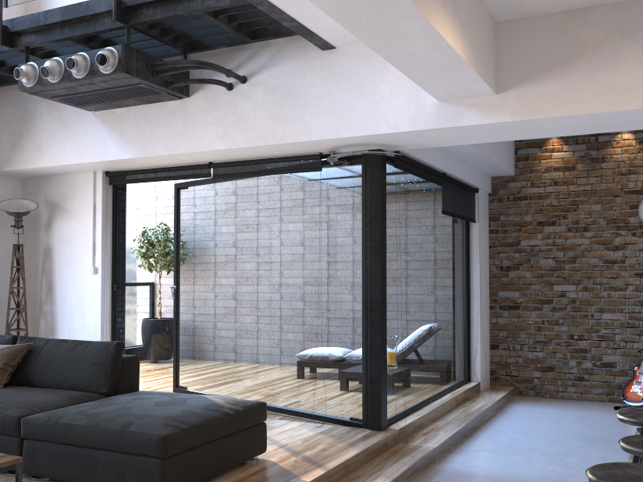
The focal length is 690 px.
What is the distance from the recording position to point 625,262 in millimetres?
7147

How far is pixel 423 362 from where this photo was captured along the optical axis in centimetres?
600

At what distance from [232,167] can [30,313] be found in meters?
2.51

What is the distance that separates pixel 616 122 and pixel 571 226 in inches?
133

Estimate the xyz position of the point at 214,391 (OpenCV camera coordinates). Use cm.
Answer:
(-98, 139, 632)

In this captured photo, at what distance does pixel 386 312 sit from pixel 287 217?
1220 mm

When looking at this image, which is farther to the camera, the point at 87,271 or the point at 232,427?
the point at 87,271

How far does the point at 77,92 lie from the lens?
508 centimetres

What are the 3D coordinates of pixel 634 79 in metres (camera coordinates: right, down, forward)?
(1.75, -0.90, 3.88)

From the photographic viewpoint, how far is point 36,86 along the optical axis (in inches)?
195

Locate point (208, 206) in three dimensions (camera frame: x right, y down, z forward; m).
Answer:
(-1.06, -0.32, 6.48)

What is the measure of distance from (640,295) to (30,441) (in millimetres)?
5893

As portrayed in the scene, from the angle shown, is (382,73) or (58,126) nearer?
(382,73)

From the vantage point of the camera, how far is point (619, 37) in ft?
12.9

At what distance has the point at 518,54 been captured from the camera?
4168mm

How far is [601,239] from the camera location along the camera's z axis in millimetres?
7258

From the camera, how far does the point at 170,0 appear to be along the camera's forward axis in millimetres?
4489

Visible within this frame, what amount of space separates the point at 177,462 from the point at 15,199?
12.4ft

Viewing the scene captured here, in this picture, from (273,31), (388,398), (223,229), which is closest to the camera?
(273,31)

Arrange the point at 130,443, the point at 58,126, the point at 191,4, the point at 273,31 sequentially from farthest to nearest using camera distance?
1. the point at 58,126
2. the point at 273,31
3. the point at 191,4
4. the point at 130,443

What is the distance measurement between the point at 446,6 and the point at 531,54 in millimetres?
1098

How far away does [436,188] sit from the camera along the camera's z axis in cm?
646
